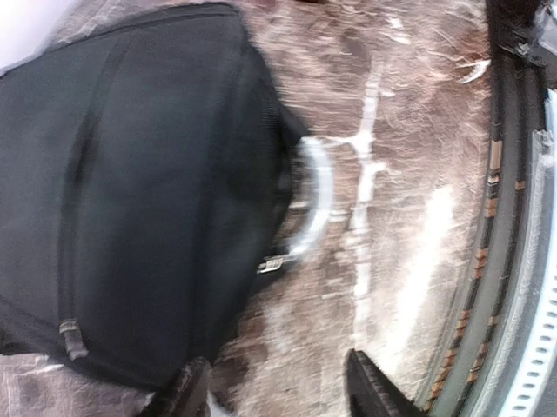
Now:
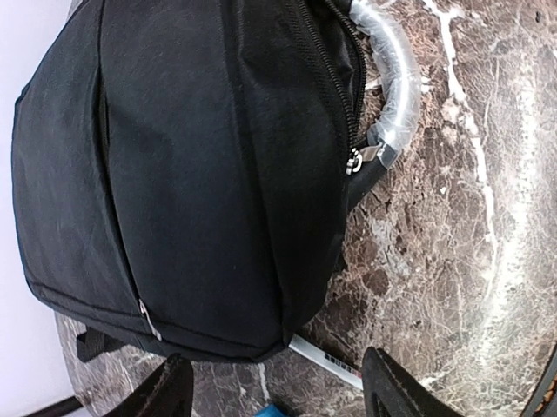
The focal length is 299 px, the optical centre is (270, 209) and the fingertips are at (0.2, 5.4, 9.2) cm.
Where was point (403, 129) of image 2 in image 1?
[306, 245]
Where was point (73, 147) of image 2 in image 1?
[51, 169]
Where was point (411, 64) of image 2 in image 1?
[329, 199]
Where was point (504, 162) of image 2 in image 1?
[377, 285]
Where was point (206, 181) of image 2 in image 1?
[161, 247]
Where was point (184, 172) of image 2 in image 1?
[145, 233]
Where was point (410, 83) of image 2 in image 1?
[323, 214]
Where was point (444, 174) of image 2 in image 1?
[328, 285]
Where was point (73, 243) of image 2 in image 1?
[14, 247]
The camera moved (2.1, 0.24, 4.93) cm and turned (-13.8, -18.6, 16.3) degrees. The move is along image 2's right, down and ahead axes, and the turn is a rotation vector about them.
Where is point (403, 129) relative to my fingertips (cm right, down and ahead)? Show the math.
Same point in image 1: (306, 245)
Lens distortion: too large to triangulate
Estimated depth ≈ 14.4 cm
Right of the camera ≈ 7.0 cm
Down from the camera ≈ -4.3 cm
From the fingertips = (right, down, depth) − fingertips = (7.0, -4.3, 14.4) − (0.2, 5.4, 9.2) = (6.8, -9.7, 5.2) cm
Between the fingers? no
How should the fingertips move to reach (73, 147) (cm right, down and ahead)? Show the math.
Same point in image 1: (51, 169)
Lens distortion: too large to triangulate
Estimated depth ≈ 17.1 cm
Right of the camera ≈ -13.5 cm
Down from the camera ≈ -4.3 cm
From the fingertips = (right, down, depth) − fingertips = (-13.5, -4.3, 17.1) − (0.2, 5.4, 9.2) = (-13.7, -9.7, 7.9) cm
Between the fingers? no
